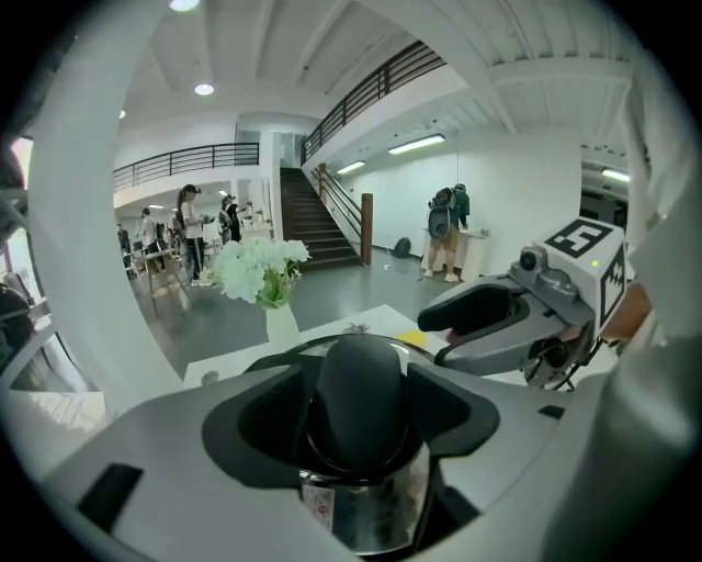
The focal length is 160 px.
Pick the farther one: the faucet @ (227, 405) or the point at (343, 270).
Not in the image
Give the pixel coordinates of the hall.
(448, 224)
